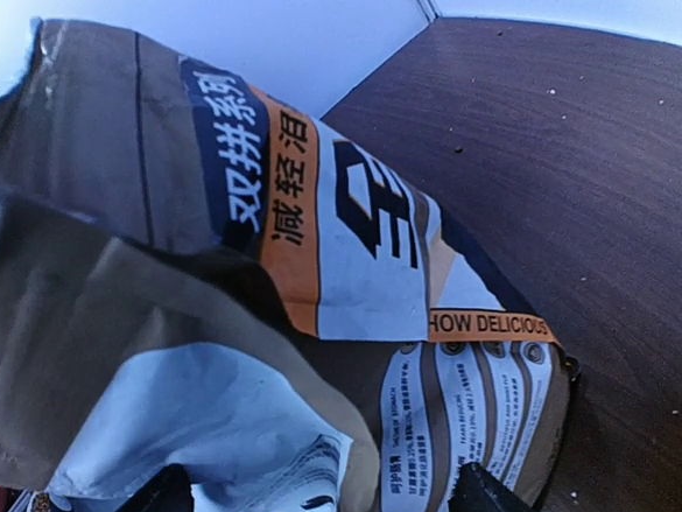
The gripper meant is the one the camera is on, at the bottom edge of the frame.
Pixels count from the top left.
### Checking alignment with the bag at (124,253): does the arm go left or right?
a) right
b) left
b

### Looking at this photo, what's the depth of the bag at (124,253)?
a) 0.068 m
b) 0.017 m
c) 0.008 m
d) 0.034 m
a

